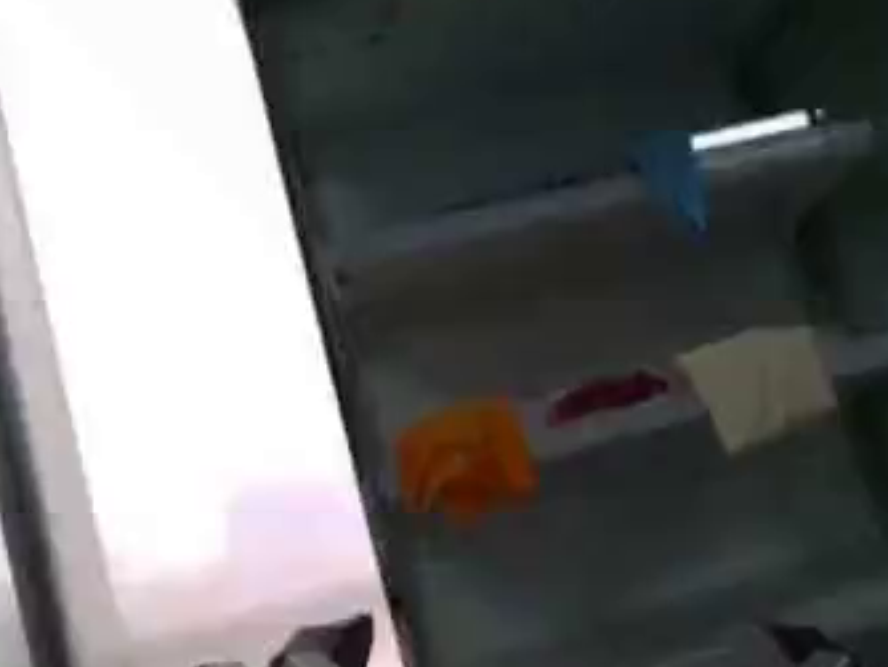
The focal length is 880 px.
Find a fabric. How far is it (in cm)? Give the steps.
Location: (759, 378)
Edge pixels: (739, 336), (780, 431)
Size in the image = sqrt((780 - 739)**2 + (431 - 336)**2) = 103 px
Actual size ~ 14.9 cm
Depth = focal length * actual size / size in the image = 880 * 14.9 / 103 = 127.3 cm
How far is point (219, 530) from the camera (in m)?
1.729
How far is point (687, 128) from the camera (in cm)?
173.4
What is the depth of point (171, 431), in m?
1.744
